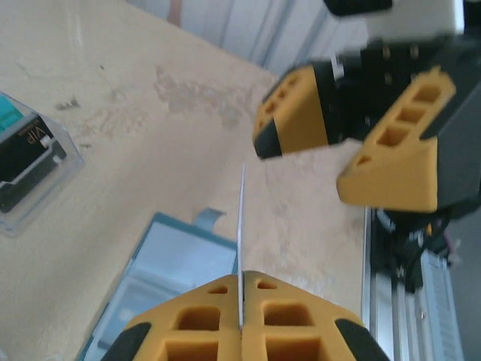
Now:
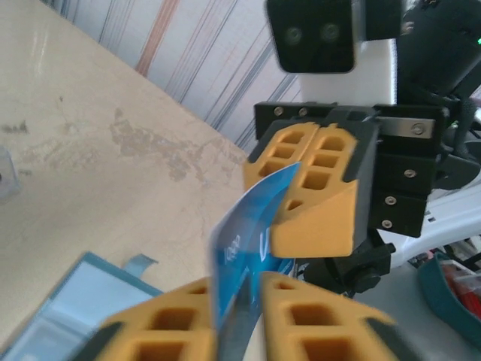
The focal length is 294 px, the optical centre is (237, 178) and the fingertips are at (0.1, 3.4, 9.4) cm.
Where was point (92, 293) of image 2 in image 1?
[169, 250]
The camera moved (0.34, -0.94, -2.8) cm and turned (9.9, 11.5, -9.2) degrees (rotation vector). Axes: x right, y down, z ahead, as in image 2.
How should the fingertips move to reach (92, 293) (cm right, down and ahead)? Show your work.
Match in image 1: (169, 250)
Lens distortion: small
With the camera's turn undone = (169, 250) rotated by (-9.9, -11.5, 9.2) degrees = (80, 296)
Shift in x = 80 - 92 = -12 px
Pixels from centre = 80 - 237 = -157 px
Depth = (focal length * move right - pixels from centre * move ahead) / shift = (294 * 0.34 - (-157) * (-2.8)) / (-12) = (99.96 - 439.6) / (-12) = -339.64 / (-12) = 28.3 cm
Right of the camera ≈ -14.1 cm
Down from the camera ≈ 11.2 cm
Offset = (right, down, depth) - fingertips = (-14.1, 11.2, 28.3) - (0.1, 3.4, 9.4) = (-14.2, 7.8, 18.9) cm
Between the fingers? no
